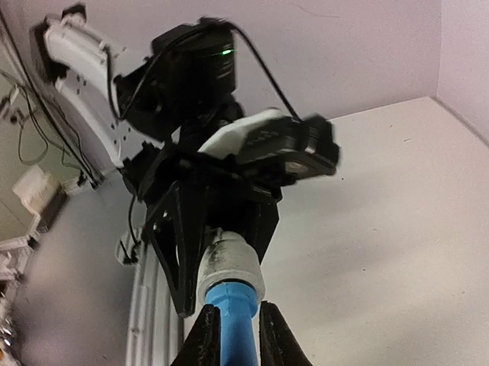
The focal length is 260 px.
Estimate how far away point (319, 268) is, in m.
0.373
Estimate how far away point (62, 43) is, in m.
0.263
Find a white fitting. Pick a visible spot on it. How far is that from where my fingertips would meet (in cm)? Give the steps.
Where the fingertips would meet: at (244, 314), depth ≈ 9.4 cm
White fitting: at (230, 258), depth ≈ 13.5 cm
Ahead = object depth − fingertip depth = 13.5 − 9.4 = 4.1 cm
Right of the fingertips ≈ -0.7 cm
Down from the fingertips ≈ -1.2 cm
Total distance = √(ahead² + right² + down²) = √(4.1² + (-0.7)² + (-1.2)²) = 4.3 cm
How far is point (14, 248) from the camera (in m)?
0.599
